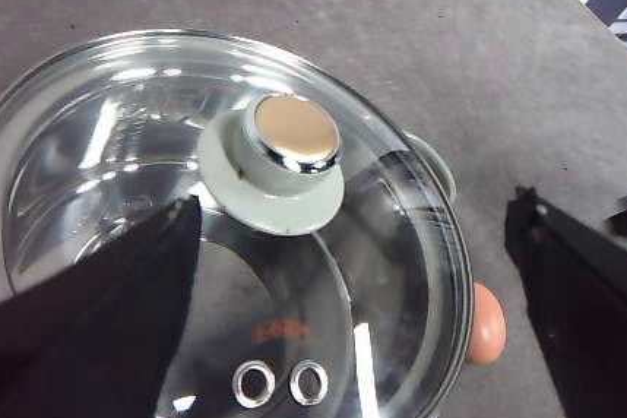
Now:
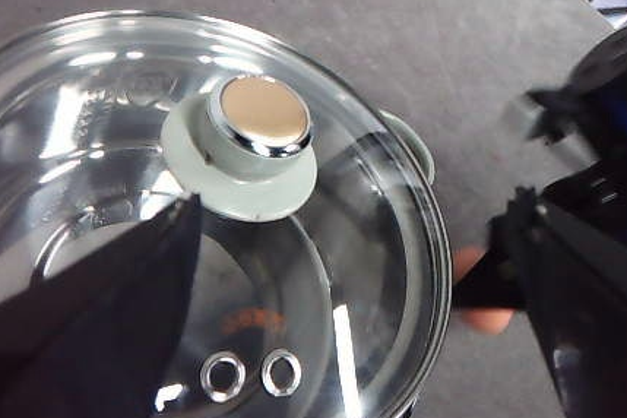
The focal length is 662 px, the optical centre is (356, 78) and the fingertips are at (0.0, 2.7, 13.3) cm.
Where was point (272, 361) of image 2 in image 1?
[300, 371]
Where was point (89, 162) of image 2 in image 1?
[123, 175]
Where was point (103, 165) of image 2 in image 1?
[136, 178]
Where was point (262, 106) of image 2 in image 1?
[294, 124]
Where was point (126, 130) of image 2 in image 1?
[159, 145]
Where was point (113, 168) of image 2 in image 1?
[146, 181]
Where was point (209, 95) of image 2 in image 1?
[244, 112]
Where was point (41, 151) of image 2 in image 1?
[79, 162]
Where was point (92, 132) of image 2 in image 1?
[127, 145]
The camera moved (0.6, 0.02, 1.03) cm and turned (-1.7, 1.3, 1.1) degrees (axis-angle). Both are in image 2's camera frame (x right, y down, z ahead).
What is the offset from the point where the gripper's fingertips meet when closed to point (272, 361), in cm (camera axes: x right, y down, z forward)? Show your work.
Same point in image 1: (300, 371)
Lens distortion: small
Corrected for the turn = (300, 371) rotated by (1.7, -1.3, -1.1) degrees = (291, 350)
Disparity in x = 291 − 272 = 19 px
Pixels from centre = 291 − 356 = -65 px
Depth = (focal length × move right − pixels from centre × move ahead) / disparity = (662 × 0.6 − (-65) × 1.03) / 19 = (397.2 − (-66.95)) / 19 = 464.15 / 19 = 24.4 cm
Right of the camera = (x − centre x) × depth / focal length = (272 − 356) × 24.4 / 662 = -3.1 cm
Down from the camera = (y − centre y) × depth / focal length = (361 − 78) × 24.4 / 662 = 10.4 cm
Offset = (right, down, depth) − fingertips = (-3.1, 10.4, 24.4) − (0.0, 2.7, 13.3) = (-3.1, 7.7, 11.1) cm
Between the fingers? no
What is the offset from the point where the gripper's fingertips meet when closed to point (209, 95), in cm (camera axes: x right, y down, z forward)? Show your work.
Same point in image 1: (244, 112)
Lens distortion: small
Corrected for the turn = (244, 112) rotated by (1.7, -1.3, -1.1) degrees = (229, 95)
Disparity in x = 229 − 209 = 20 px
Pixels from centre = 229 − 356 = -127 px
Depth = (focal length × move right − pixels from centre × move ahead) / disparity = (662 × 0.6 − (-127) × 1.03) / 20 = (397.2 − (-130.81)) / 20 = 528.01 / 20 = 26.4 cm
Right of the camera = (x − centre x) × depth / focal length = (209 − 356) × 26.4 / 662 = -5.9 cm
Down from the camera = (y − centre y) × depth / focal length = (95 − 78) × 26.4 / 662 = 0.7 cm
Offset = (right, down, depth) − fingertips = (-5.9, 0.7, 26.4) − (0.0, 2.7, 13.3) = (-5.9, -2.0, 13.1) cm
Between the fingers? no
